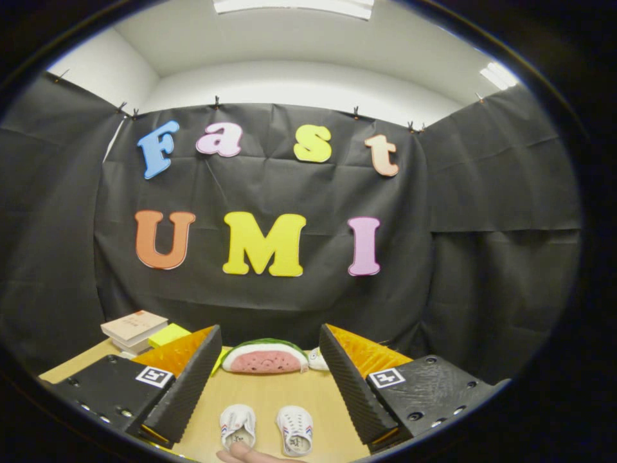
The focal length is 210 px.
Operator: Could you estimate how far the surface at (393, 267) is from the camera? Use a full sentence.
Robot: The estimated depth of the surface at (393, 267) from the camera is 951 mm.
Operator: please estimate depth for the surface at (378, 287)
Use a full sentence.
Robot: The camera sees the surface at (378, 287) at a depth of 933 mm.
Operator: Find the real distance, not the image one, between the surface at (378, 287) and the surface at (387, 202). Use a full sentence.
Robot: The surface at (387, 202) lies at a distance from the surface at (378, 287) of about 469 mm.
